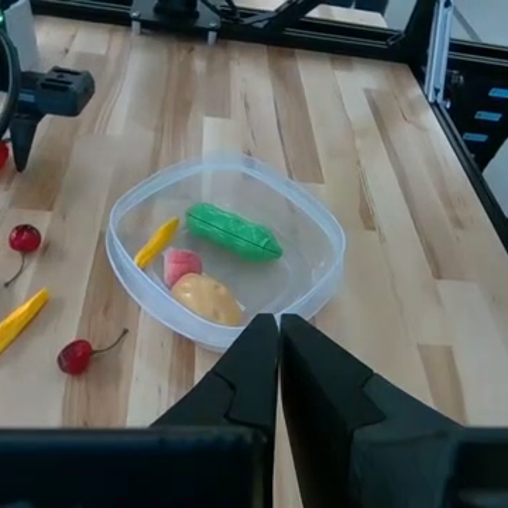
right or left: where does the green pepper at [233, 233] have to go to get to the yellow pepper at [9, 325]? Left.
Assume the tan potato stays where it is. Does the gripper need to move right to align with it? No.
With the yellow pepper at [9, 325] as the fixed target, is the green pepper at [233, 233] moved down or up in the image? Down.
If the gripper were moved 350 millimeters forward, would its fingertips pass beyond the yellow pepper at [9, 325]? Yes.
